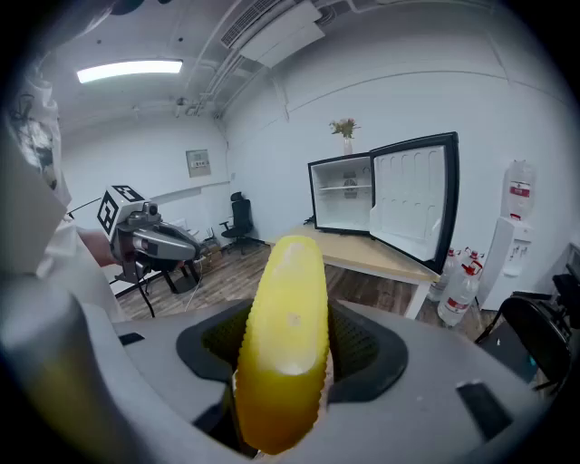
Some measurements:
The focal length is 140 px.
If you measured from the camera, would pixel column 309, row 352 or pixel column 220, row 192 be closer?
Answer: Pixel column 309, row 352.
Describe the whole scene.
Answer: A gripper holds a yellow, corn-like object in a white-walled room with a wood-look floor. Ahead is a small fridge with its door open, standing on a wooden table with a vase of flowers on top of the fridge. A water dispenser and large bottles are on the right, while a black office chair and another handheld device with a marker cube are on the left.
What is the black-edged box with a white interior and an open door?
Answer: It is a small refrigerator.
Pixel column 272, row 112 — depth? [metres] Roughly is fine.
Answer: Approximately 1.7 meters.
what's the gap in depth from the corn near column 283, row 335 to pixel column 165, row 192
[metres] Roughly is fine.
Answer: Approximately 1.9 meters.
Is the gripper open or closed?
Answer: The gripper is closed around an object.
